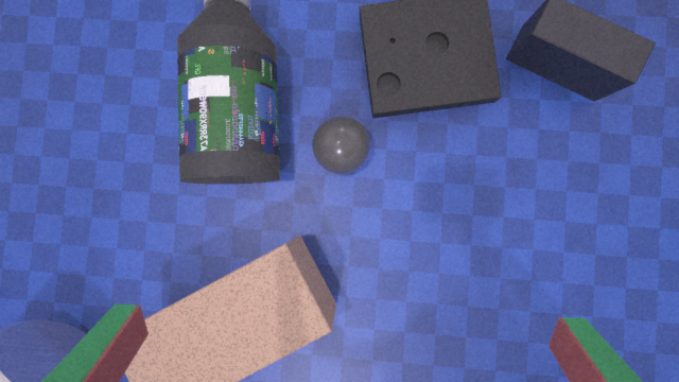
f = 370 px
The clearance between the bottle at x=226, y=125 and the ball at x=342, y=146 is 2 cm.
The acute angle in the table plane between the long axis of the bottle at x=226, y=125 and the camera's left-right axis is 88 degrees.
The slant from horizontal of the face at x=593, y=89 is 90 degrees.
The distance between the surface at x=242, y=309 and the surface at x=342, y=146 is 11 cm.
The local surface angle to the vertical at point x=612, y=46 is 90 degrees.
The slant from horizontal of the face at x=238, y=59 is 28 degrees.
